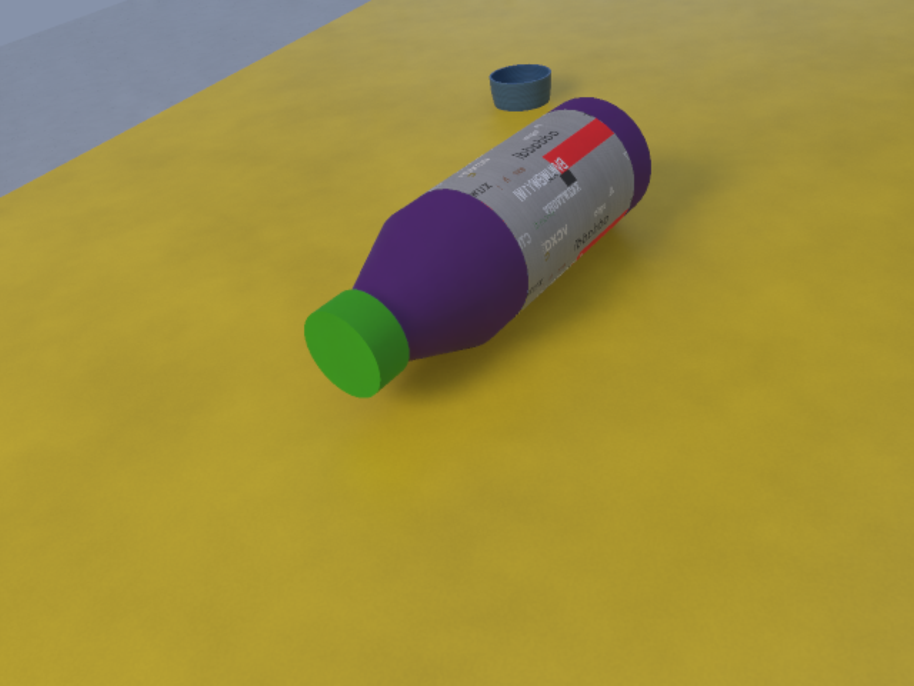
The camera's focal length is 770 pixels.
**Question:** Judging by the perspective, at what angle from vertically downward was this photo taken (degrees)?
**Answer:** Approx. 54 degrees.

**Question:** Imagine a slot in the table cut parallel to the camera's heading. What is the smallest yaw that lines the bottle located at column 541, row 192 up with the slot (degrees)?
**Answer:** Approx. 41 degrees.

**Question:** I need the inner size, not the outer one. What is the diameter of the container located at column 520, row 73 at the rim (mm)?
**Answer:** Approx. 34 mm.

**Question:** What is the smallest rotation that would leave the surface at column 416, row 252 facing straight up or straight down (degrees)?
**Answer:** Approx. 28 degrees.

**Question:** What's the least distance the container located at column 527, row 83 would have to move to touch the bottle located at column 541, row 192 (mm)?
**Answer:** Approx. 121 mm.

